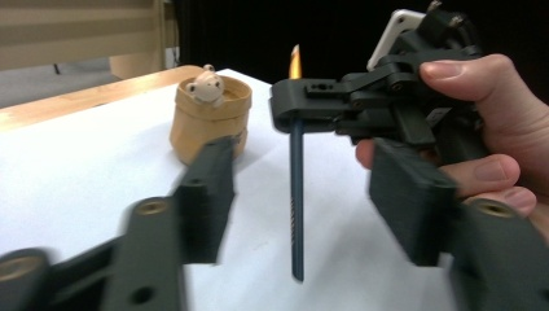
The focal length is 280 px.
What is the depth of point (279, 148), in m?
0.358
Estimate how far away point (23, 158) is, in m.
0.270
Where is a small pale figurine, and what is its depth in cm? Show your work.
Position in the image: (206, 88)
Edge pixels: (197, 76), (222, 101)
Size in the image = sqrt((222 - 197)^2 + (101 - 76)^2) = 35 px
True size ≈ 3.0 cm
Depth = focal length * true size / size in the image = 280 * 3.0 / 35 = 24.0 cm
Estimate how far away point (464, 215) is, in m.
0.070
